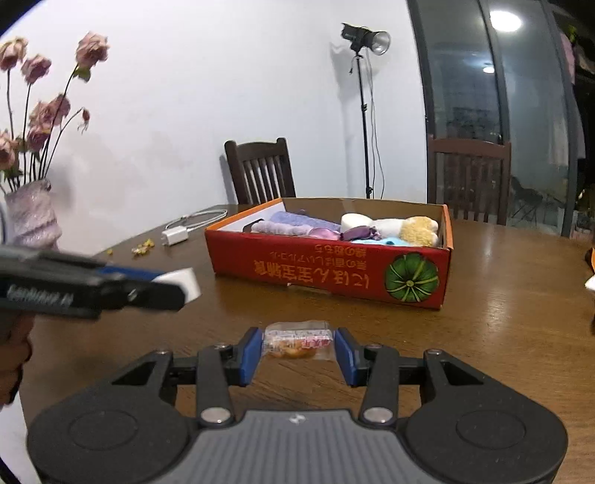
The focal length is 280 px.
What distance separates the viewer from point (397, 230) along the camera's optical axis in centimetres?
39.2

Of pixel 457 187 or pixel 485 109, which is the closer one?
pixel 457 187

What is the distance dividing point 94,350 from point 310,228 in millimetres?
349

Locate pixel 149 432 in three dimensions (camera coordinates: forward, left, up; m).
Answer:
(0.045, 0.032, -0.035)

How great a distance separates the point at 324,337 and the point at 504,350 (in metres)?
0.195

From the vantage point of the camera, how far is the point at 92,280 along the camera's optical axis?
0.312 feet

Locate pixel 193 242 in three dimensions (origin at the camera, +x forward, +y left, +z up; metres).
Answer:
(0.573, 0.229, 0.058)

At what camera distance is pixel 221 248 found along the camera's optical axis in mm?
375

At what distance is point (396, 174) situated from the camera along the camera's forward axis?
1777 millimetres

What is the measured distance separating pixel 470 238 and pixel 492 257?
92 millimetres

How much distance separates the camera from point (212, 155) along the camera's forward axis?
3.037 ft

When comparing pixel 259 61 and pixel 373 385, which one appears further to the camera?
pixel 259 61

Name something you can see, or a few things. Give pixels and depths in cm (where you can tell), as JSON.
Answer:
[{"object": "charger", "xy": [175, 235], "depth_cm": 57.4}, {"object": "clear snack packet", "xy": [298, 341]}]

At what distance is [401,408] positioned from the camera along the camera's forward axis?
16.5 centimetres

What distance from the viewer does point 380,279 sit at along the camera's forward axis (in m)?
0.286

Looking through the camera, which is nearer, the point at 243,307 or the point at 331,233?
the point at 243,307

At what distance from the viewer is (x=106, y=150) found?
1.902 feet

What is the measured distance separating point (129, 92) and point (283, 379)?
0.865 meters
